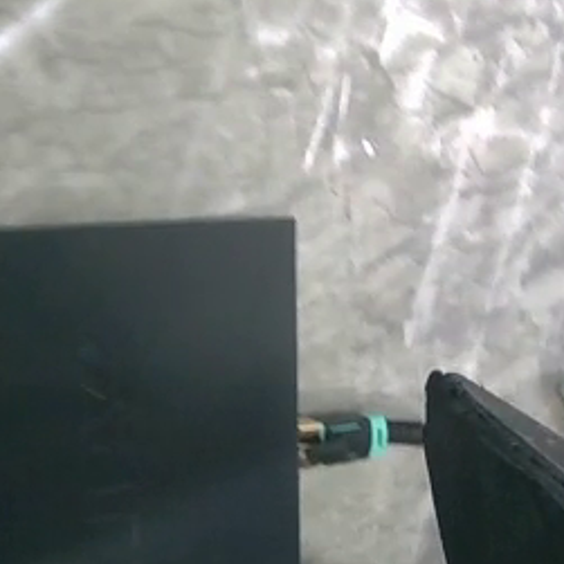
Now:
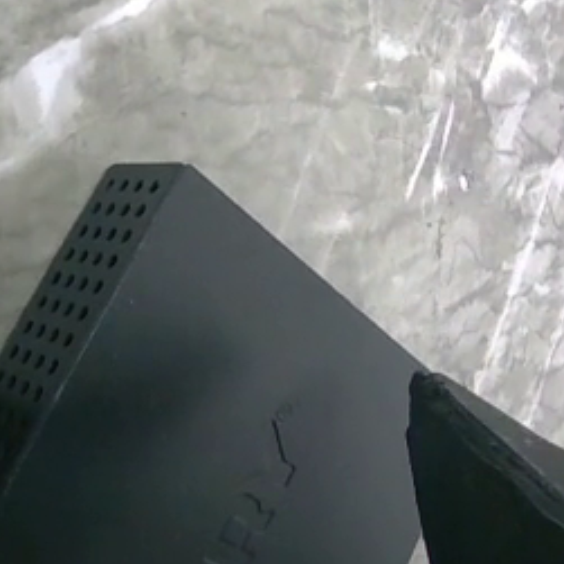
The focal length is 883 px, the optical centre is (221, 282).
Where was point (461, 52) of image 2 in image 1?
[351, 26]
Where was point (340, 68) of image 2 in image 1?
[217, 62]
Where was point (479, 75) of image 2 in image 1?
[374, 44]
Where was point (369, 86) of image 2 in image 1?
[251, 73]
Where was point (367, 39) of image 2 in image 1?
[243, 31]
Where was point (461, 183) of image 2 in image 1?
[366, 148]
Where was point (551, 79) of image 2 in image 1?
[460, 35]
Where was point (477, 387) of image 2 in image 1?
[408, 336]
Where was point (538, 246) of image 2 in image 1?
[463, 196]
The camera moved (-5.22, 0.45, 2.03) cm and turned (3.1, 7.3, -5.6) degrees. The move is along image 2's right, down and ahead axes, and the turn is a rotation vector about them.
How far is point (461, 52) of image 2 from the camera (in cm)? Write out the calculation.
Match in image 1: (351, 26)
Lens distortion: small
With the camera's turn undone = (351, 26) rotated by (-3.1, -7.3, 5.6) degrees = (258, 88)
Disparity in x = 258 - 461 = -203 px
Pixels from centre = 258 - 221 = 37 px
Depth = (focal length × move right - pixels from centre × move ahead) / disparity = (883 × (-5.22) - 37 × 2.03) / (-203) = (-4609.26 - 75.11) / (-203) = -4684.37 / (-203) = 23.1 cm
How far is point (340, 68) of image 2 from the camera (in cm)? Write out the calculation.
Match in image 1: (217, 62)
Lens distortion: small
With the camera's turn undone = (217, 62) rotated by (-3.1, -7.3, 5.6) degrees = (124, 106)
Disparity in x = 124 - 340 = -216 px
Pixels from centre = 124 - 221 = -97 px
Depth = (focal length × move right - pixels from centre × move ahead) / disparity = (883 × (-5.22) - (-97) × 2.03) / (-216) = (-4609.26 - (-196.91)) / (-216) = -4412.35 / (-216) = 20.4 cm
